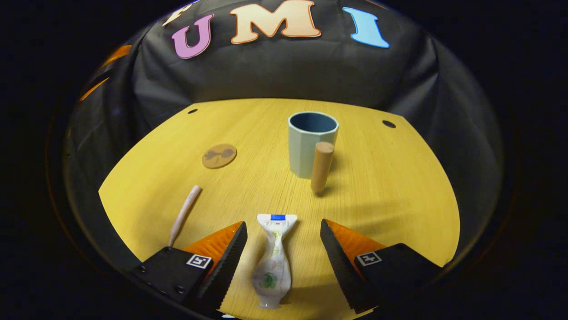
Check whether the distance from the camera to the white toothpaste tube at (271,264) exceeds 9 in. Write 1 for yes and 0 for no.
0

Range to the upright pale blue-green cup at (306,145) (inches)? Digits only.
8.1

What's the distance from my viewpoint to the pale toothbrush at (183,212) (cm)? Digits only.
19.0

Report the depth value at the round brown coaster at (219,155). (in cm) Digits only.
30.3

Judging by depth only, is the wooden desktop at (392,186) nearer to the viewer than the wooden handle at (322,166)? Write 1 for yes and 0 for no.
0

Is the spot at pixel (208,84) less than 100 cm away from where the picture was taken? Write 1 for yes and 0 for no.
1

